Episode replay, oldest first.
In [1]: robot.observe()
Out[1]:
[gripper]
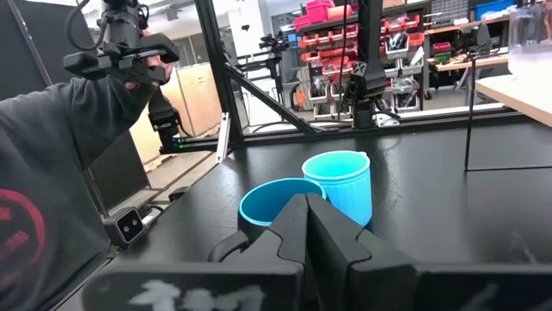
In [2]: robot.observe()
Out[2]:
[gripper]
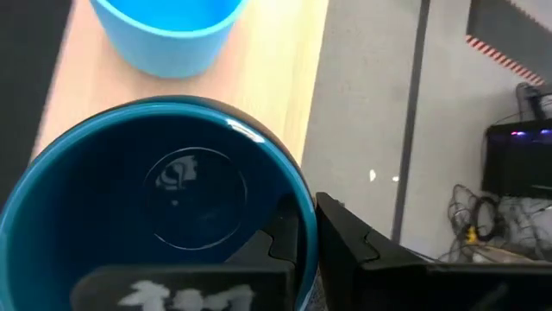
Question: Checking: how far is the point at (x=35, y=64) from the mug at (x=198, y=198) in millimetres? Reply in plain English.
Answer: Straight line: 269 millimeters.

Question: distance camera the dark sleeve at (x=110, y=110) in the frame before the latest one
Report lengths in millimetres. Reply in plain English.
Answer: Around 496 millimeters.

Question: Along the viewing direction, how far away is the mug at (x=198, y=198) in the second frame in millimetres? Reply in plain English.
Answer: 149 millimeters or so.

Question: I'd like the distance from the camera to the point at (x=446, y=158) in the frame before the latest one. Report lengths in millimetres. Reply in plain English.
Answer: That's 513 millimeters.

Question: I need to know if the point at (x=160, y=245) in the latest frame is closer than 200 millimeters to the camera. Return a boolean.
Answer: True

